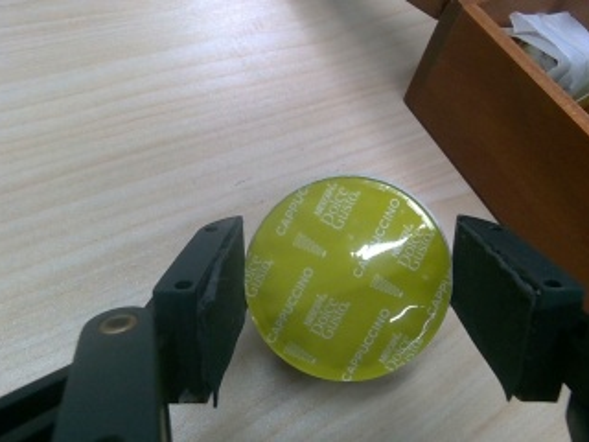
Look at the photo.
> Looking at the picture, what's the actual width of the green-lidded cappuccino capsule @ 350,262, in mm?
About 48mm.
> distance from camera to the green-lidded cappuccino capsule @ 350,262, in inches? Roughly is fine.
About 4in.
